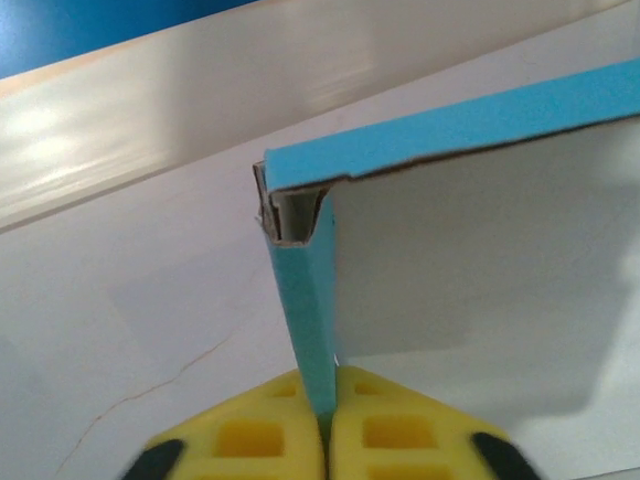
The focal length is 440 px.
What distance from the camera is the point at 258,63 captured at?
460 millimetres

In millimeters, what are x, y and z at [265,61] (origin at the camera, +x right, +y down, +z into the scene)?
(-59, -192, 461)

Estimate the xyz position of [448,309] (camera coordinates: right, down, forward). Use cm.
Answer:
(2.8, 1.5, 9.6)

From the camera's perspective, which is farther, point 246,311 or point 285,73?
point 285,73

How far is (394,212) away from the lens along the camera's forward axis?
0.266 ft

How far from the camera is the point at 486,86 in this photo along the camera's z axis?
43.8 centimetres

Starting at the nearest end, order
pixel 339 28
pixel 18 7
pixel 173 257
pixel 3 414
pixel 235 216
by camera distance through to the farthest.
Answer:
pixel 3 414 → pixel 173 257 → pixel 235 216 → pixel 18 7 → pixel 339 28

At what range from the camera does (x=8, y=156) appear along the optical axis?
42.3cm

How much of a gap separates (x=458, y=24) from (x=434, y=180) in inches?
20.52

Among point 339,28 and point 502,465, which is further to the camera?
point 339,28

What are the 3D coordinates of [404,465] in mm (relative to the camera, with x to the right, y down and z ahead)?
(11, 30, 58)

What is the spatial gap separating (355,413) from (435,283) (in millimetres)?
34

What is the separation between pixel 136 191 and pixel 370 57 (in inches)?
11.75

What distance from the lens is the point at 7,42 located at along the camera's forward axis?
381mm

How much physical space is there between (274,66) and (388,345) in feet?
1.407

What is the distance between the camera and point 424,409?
72 mm

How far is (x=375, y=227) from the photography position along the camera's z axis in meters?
0.082

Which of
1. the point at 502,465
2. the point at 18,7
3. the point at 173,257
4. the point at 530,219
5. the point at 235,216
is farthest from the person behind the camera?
the point at 18,7

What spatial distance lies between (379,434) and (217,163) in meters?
0.398

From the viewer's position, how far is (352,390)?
0.266 ft

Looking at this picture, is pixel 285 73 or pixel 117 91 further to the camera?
pixel 285 73

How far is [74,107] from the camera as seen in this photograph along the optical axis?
16.63 inches

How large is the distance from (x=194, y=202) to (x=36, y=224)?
17.6 cm
